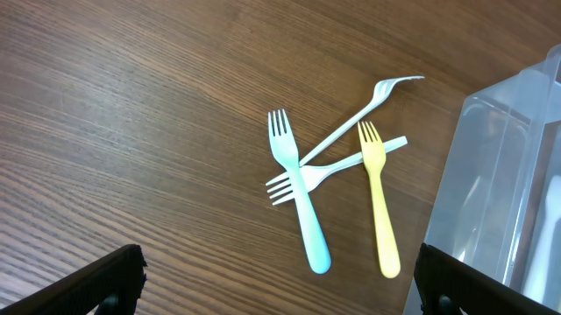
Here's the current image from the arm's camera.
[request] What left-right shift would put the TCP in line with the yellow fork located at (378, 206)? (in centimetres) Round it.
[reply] I'd say 10 cm to the right.
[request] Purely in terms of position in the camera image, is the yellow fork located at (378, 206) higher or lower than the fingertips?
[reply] In the camera image, the yellow fork located at (378, 206) appears higher than the fingertips.
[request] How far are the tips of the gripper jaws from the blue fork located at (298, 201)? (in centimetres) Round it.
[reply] Close to 17 cm.
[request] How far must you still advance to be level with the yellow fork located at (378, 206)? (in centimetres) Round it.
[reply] About 17 cm, forward only.
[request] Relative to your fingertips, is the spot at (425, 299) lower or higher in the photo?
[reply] The spot at (425, 299) is lower in the photo.
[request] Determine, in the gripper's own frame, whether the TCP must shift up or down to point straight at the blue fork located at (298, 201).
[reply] Shift down.
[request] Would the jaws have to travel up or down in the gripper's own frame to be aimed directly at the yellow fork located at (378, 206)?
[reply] Go down.
